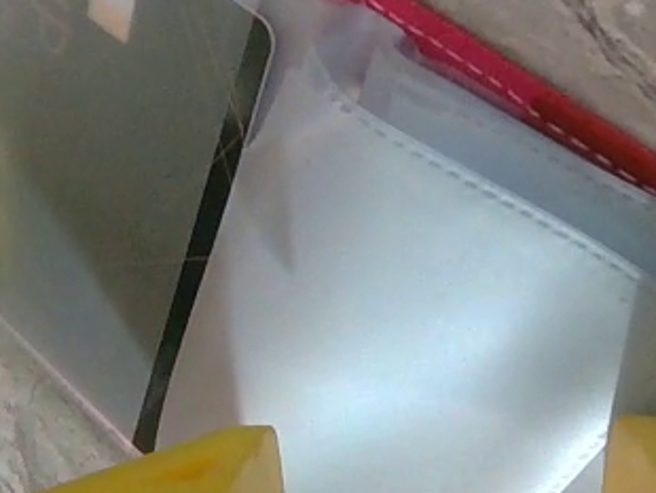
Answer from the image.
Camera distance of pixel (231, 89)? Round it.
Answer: 0.11 m
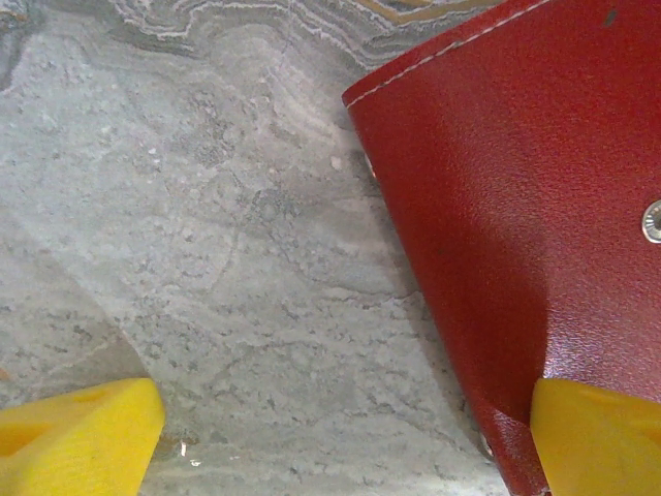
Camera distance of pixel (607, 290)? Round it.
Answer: 0.08 m
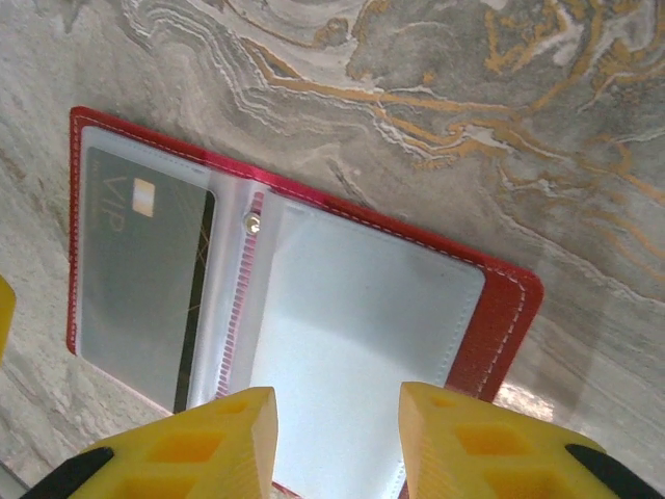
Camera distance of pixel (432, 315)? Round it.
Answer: 0.10 m
